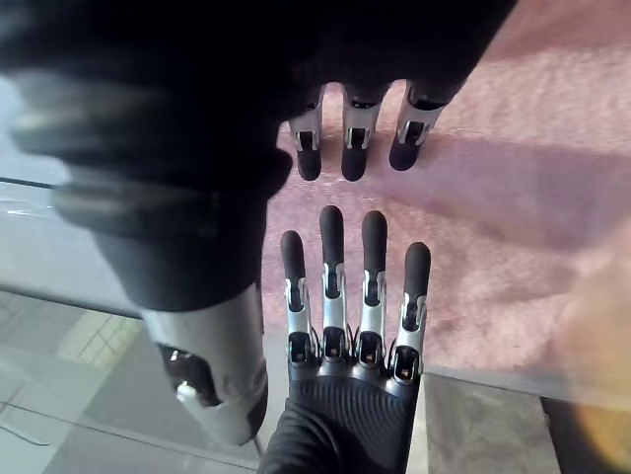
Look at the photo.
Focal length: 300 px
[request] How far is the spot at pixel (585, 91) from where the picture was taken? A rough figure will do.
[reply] 6 inches
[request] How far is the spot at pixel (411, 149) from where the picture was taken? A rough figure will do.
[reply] 6 inches
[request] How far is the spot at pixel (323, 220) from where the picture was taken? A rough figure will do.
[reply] 7 inches
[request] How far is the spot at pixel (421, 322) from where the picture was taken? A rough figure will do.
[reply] 7 inches
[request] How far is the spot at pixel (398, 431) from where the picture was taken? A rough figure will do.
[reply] 7 inches
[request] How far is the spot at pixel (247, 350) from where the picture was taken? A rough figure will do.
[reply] 3 inches
